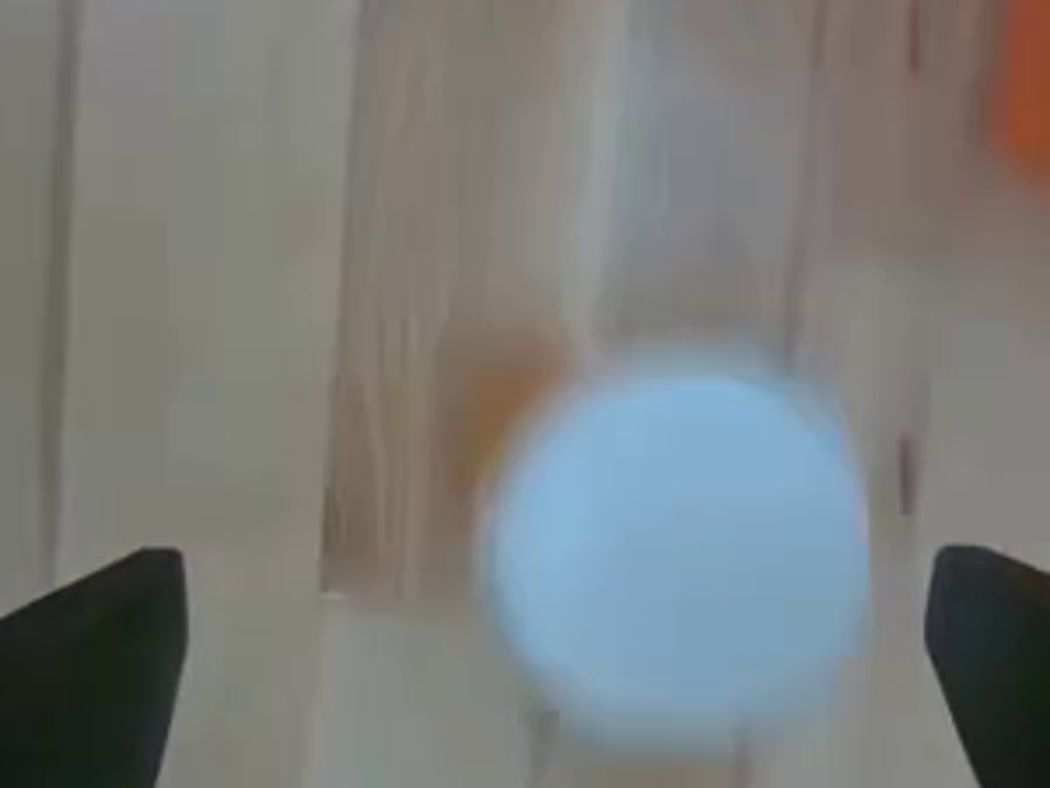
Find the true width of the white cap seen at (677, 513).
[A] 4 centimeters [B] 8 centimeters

[A] 4 centimeters

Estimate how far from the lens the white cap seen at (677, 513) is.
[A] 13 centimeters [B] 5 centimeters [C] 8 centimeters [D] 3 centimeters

[A] 13 centimeters

